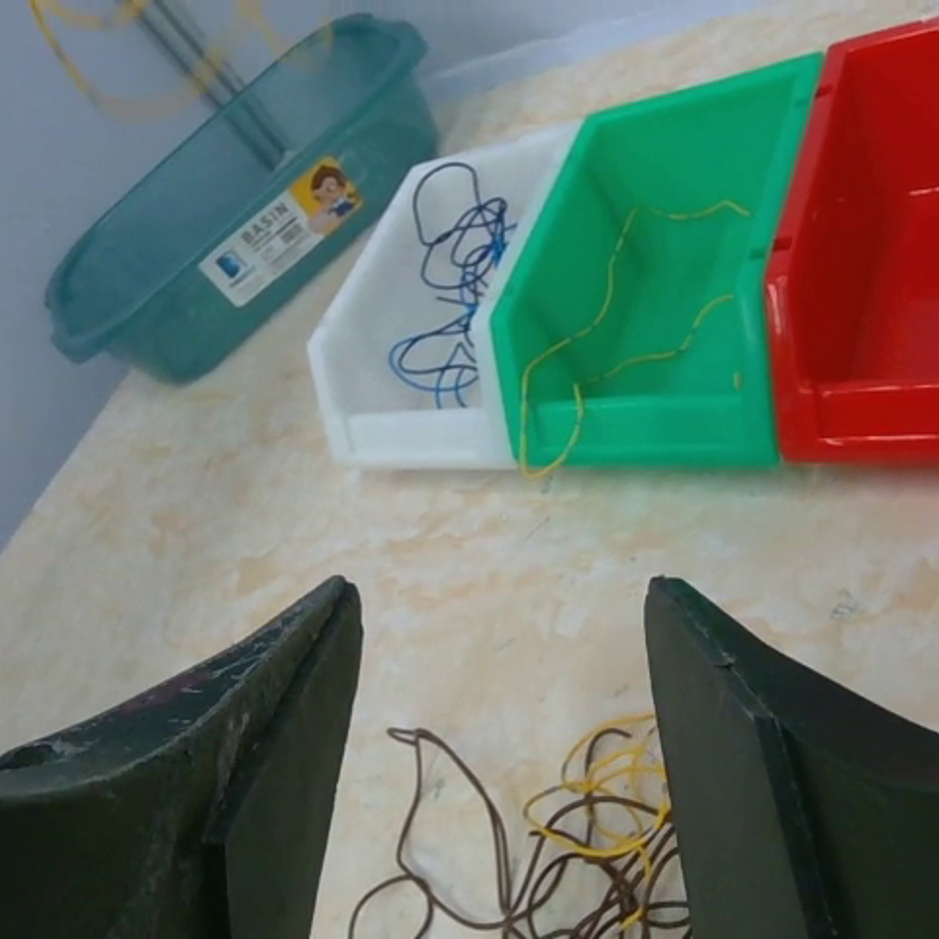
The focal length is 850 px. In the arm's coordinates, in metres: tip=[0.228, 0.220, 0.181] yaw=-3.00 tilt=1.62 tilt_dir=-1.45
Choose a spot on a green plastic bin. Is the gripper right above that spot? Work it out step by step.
Green plastic bin: at (685, 151)
Spot straight below the gripper: (788, 874)
Offset right in the picture ≈ 0.037 m, after correcting for the viewing angle (in raw pixels, the point is left of the landing spot)
Offset up in the picture ≈ 0.308 m
Picture right, in the arm's axes = (cos(yaw), sin(yaw)) = (cos(-3.00), sin(-3.00)) = (-0.990, -0.141)
Picture up, in the arm's axes = (-sin(yaw), cos(yaw)) = (0.141, -0.990)
Move = offset right * picture right + offset up * picture up = 0.037 * (-0.990, -0.141) + 0.308 * (0.141, -0.990) = (0.007, -0.310) m
Goal = tip + move = (0.228, 0.220) + (0.007, -0.310) = (0.235, -0.090) m
Distance to move = sqrt(0.007^2 + (-0.310)^2) = 0.310 m
Lined up (within 0.02 m)? 0.310 >= 0.02, so no
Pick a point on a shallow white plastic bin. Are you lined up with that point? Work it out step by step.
Shallow white plastic bin: at (398, 425)
Spot straight below the gripper: (788, 874)
Offset right in the picture ≈ -0.135 m
Offset up in the picture ≈ 0.218 m
Picture right, in the arm's axes = (cos(yaw), sin(yaw)) = (cos(-3.00), sin(-3.00)) = (-0.990, -0.141)
Picture up, in the arm's axes = (-sin(yaw), cos(yaw)) = (0.141, -0.990)
Move = offset right * picture right + offset up * picture up = -0.135 * (-0.990, -0.141) + 0.218 * (0.141, -0.990) = (0.164, -0.197) m
Goal = tip + move = (0.228, 0.220) + (0.164, -0.197) = (0.392, 0.023) m
Distance to move = sqrt(0.164^2 + (-0.197)^2) = 0.256 m
Lined up (within 0.02 m)? 0.256 >= 0.02, so no
